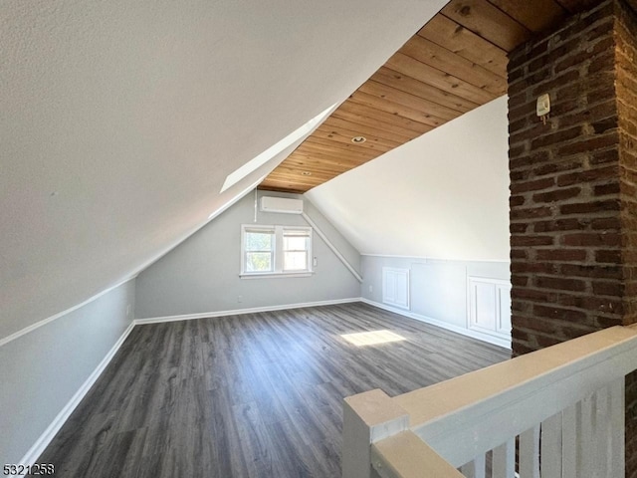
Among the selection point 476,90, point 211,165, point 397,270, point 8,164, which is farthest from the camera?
point 397,270

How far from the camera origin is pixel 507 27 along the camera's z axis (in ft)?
4.29

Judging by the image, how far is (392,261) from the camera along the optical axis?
5285 millimetres

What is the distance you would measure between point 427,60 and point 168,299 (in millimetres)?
4866

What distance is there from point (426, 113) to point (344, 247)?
4.18 m

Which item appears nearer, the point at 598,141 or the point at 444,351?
the point at 598,141

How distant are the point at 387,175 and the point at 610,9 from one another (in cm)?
226

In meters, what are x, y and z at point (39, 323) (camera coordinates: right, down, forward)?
(-1.64, 0.49, 1.57)

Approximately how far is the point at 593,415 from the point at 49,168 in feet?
5.29

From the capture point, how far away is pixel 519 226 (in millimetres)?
1446

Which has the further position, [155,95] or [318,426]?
[318,426]

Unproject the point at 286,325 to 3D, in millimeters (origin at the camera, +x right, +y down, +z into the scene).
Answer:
(-527, 1403, 4363)

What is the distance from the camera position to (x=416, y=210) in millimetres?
3566

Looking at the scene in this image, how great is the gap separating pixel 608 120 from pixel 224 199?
2734 millimetres

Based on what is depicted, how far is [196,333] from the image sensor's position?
397 centimetres

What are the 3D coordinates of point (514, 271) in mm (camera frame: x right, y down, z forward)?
(1073, 177, 1469)

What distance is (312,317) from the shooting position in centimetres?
484

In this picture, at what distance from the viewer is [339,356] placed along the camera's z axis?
10.4 feet

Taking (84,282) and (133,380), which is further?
(133,380)

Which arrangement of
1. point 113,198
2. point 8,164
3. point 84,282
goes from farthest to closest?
point 84,282
point 113,198
point 8,164

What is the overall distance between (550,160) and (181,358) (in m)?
3.69

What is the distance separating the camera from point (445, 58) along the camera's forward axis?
150 centimetres

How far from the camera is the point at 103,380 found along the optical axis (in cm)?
252
